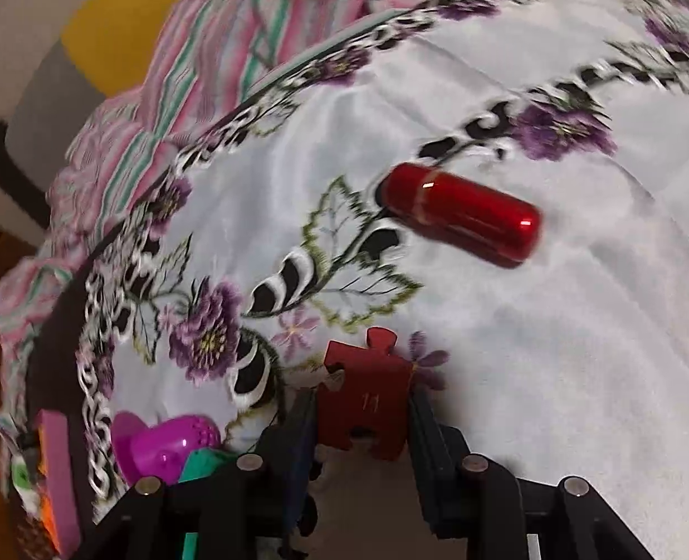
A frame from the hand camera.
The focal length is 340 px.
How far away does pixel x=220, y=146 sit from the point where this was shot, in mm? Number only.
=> 276
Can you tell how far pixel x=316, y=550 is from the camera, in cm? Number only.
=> 11.0
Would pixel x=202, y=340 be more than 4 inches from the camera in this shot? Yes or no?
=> yes
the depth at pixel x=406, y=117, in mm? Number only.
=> 194
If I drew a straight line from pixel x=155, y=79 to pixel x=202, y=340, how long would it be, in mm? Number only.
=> 554
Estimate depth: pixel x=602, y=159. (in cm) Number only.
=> 12.7
